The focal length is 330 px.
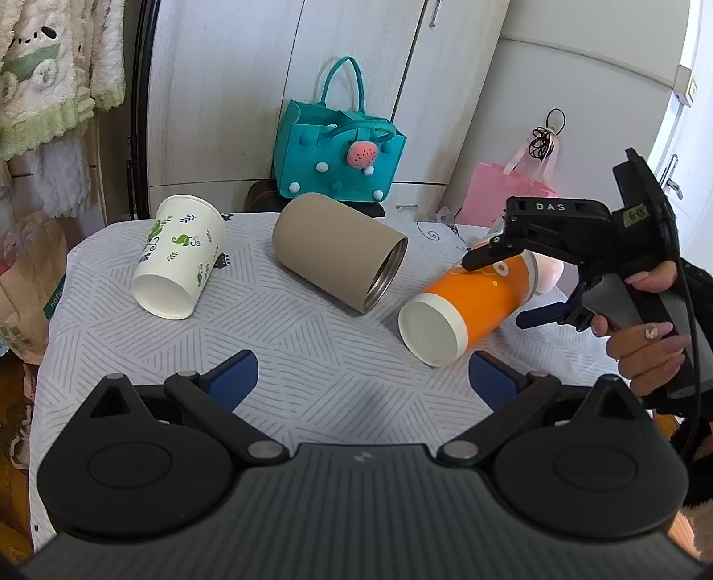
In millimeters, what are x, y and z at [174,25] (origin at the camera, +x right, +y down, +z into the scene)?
(-408, -550, 479)

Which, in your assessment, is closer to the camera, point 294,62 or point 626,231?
point 626,231

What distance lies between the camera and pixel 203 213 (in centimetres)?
23.4

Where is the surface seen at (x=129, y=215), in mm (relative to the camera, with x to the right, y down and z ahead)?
(-771, -205, 895)

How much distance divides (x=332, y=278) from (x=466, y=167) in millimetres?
1041

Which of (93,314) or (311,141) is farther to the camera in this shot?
(311,141)

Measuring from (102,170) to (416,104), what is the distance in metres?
0.970

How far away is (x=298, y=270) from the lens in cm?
27.9

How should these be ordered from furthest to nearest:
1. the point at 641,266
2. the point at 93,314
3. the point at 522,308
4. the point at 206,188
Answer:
the point at 206,188, the point at 522,308, the point at 93,314, the point at 641,266

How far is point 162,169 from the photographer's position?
2.255ft

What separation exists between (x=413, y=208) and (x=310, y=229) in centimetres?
97.6

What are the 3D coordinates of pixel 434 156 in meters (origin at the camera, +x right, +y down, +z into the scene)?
(0.253, -0.416, 1.077)

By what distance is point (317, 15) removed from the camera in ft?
2.022

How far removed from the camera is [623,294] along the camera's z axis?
16.9cm

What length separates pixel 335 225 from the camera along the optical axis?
258mm

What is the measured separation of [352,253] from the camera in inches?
9.76

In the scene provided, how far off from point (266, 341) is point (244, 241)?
12.5 centimetres

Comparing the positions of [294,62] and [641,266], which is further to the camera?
[294,62]

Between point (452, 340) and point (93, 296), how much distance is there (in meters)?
0.286

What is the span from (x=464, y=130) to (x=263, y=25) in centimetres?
76.7

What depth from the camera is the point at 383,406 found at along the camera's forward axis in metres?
0.215

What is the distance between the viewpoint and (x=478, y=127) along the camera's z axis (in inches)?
41.49

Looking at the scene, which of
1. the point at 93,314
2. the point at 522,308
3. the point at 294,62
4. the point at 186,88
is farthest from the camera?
the point at 294,62
